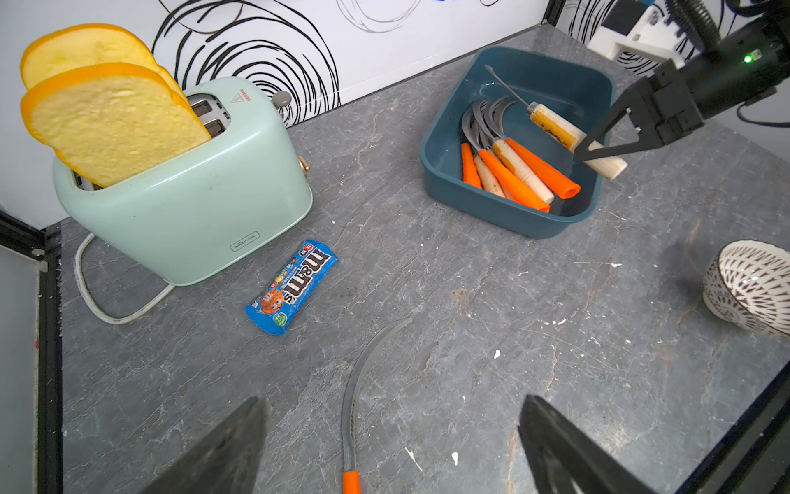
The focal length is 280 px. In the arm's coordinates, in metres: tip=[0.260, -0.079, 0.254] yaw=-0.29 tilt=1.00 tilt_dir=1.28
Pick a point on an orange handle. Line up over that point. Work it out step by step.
Orange handle: at (558, 182)
Going straight down, the gripper lands at: (392, 417)
Offset right in the image: about 0.234 m
Offset up in the image: about 0.269 m
Image right, in the arm's axes = (cos(yaw), sin(yaw)) = (cos(-0.29), sin(-0.29)) = (0.958, -0.286)
Image up, in the arm's axes = (-sin(yaw), cos(yaw)) = (0.286, 0.958)
Move = offset right * image right + offset up * image up = 0.234 * (0.958, -0.286) + 0.269 * (0.286, 0.958) = (0.301, 0.191) m
Goal = tip + move = (0.260, -0.079) + (0.301, 0.191) = (0.561, 0.112) m
Length of the move = sqrt(0.301^2 + 0.191^2) = 0.356 m
Lined up before the move (within 0.02 m)? 0.356 >= 0.02, so no
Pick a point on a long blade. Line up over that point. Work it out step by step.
Long blade: at (371, 348)
Going straight down, the gripper lands at: (392, 417)
Offset right in the image: about -0.026 m
Offset up in the image: about 0.070 m
Image right, in the arm's axes = (cos(yaw), sin(yaw)) = (cos(-0.29), sin(-0.29)) = (0.958, -0.286)
Image up, in the arm's axes = (-sin(yaw), cos(yaw)) = (0.286, 0.958)
Move = offset right * image right + offset up * image up = -0.026 * (0.958, -0.286) + 0.070 * (0.286, 0.958) = (-0.005, 0.074) m
Goal = tip + move = (0.260, -0.079) + (-0.005, 0.074) = (0.255, -0.005) m
Length of the move = sqrt((-0.005)^2 + 0.074^2) = 0.074 m
Lined up before the move (within 0.02 m)? 0.074 >= 0.02, so no
